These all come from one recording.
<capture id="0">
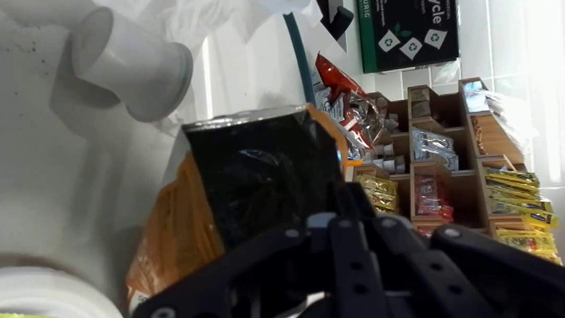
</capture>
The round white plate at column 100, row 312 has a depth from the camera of 174 millimeters.
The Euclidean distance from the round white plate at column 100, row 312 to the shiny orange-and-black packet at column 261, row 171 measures 101 millimeters.
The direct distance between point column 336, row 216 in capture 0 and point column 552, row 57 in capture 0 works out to 1493 millimeters.
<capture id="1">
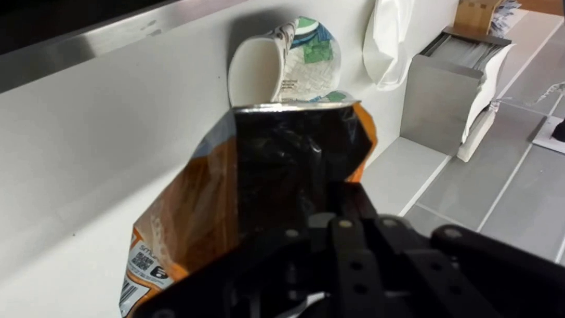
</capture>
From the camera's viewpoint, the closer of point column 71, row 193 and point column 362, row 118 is point column 362, row 118.
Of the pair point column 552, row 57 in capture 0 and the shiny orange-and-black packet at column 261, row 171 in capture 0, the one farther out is point column 552, row 57 in capture 0.
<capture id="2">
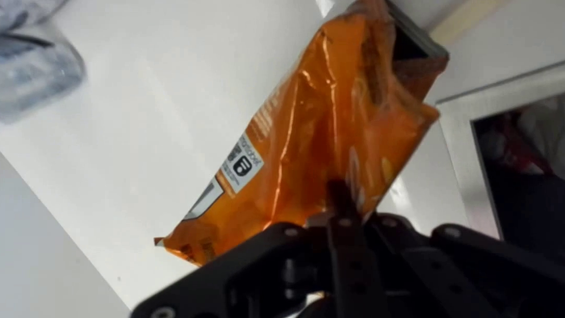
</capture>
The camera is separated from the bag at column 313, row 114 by 142 millimeters.
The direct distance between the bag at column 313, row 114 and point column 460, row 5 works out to 125 millimeters.
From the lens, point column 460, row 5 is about 208 millimeters away.
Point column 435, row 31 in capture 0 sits 1107 millimeters from the camera.
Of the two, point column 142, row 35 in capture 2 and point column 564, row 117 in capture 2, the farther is point column 564, row 117 in capture 2.
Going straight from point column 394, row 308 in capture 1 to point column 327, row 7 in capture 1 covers 367 millimeters.
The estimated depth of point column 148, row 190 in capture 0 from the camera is 231 millimeters.
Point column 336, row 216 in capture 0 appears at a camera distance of 137 millimeters.
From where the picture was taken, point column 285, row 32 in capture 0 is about 498 millimeters away.
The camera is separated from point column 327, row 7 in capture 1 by 400 millimeters.
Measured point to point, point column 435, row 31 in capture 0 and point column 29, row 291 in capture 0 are 1176 millimeters apart.
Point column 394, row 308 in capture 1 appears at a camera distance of 88 millimeters.
